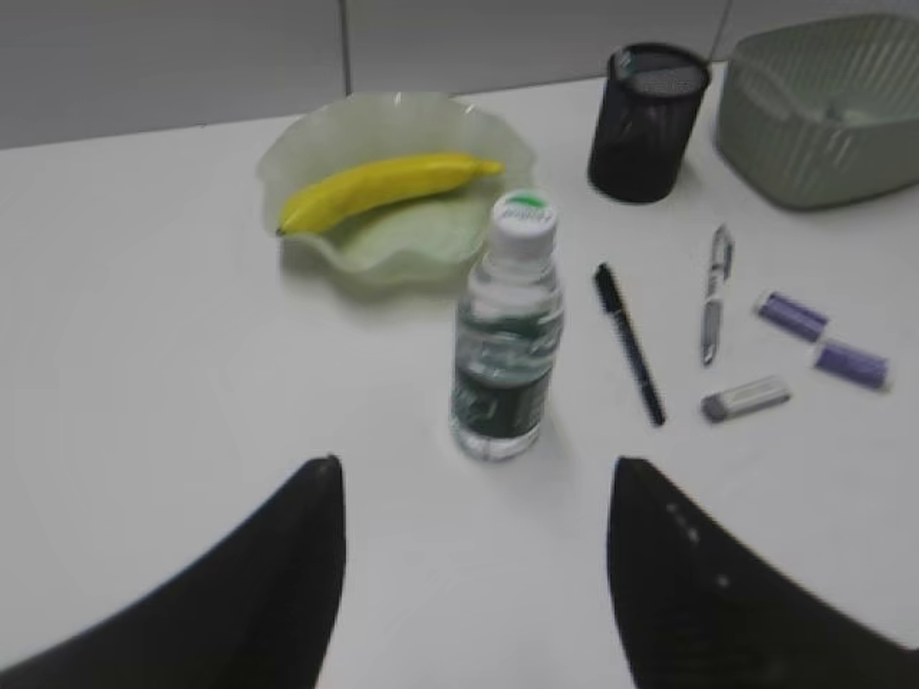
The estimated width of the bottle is 2 in.
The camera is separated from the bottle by 14 in.
